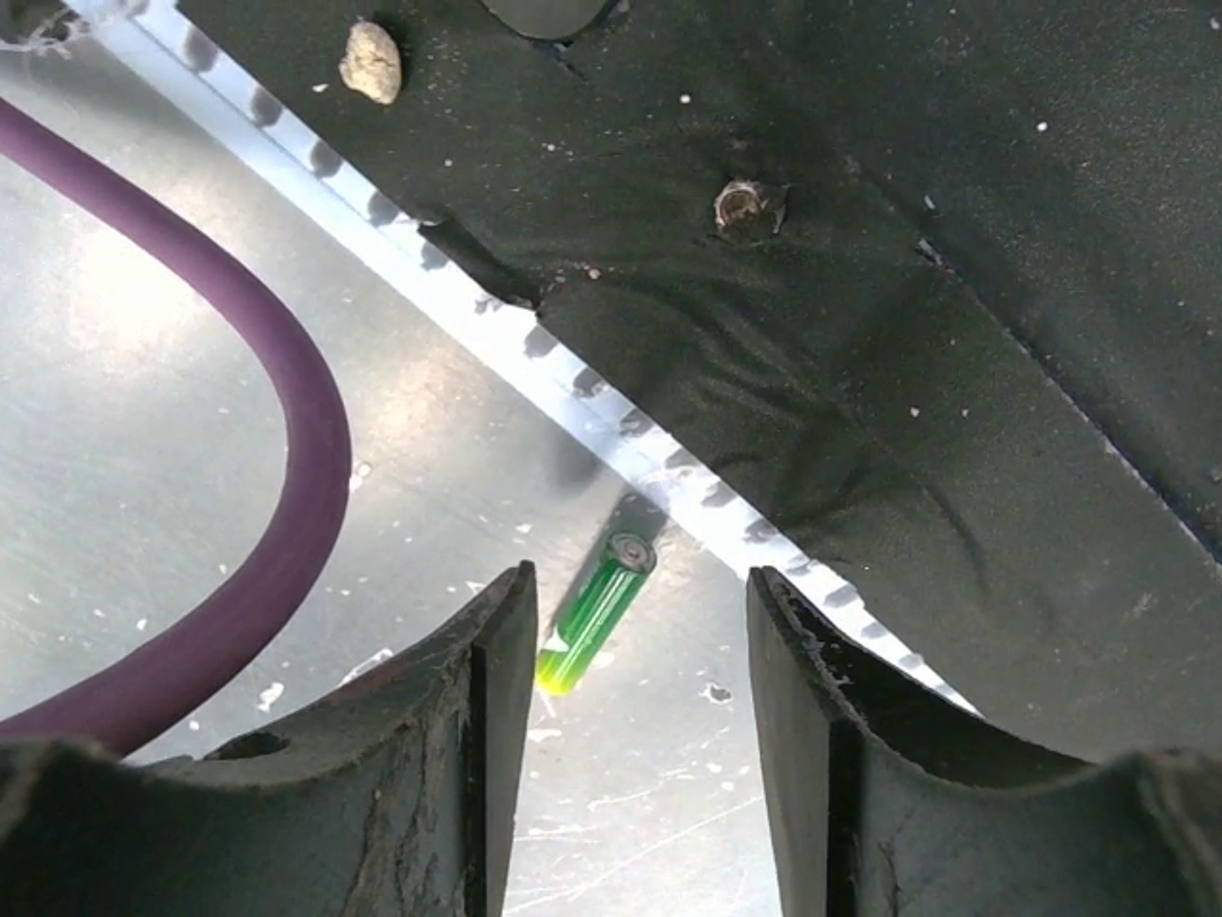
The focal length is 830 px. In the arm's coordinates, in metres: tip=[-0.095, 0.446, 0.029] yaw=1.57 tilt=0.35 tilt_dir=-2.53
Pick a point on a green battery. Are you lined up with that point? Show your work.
Green battery: at (581, 631)
Spot straight below the gripper: (654, 537)
Offset right in the picture: about -0.014 m
Offset up in the picture: about -0.022 m
Picture right, in the arm's axes = (cos(yaw), sin(yaw)) = (cos(1.57), sin(1.57)) = (0.001, 1.000)
Picture up, in the arm's axes = (-sin(yaw), cos(yaw)) = (-1.000, 0.001)
Move = offset right * picture right + offset up * picture up = -0.014 * (0.001, 1.000) + (-0.022) * (-1.000, 0.001) = (0.022, -0.014) m
New position = tip + move = (-0.095, 0.446) + (0.022, -0.014) = (-0.073, 0.432) m
Length of the move = sqrt(0.022^2 + (-0.014)^2) = 0.026 m
Lined up (within 0.02 m)? 0.026 >= 0.02, so no
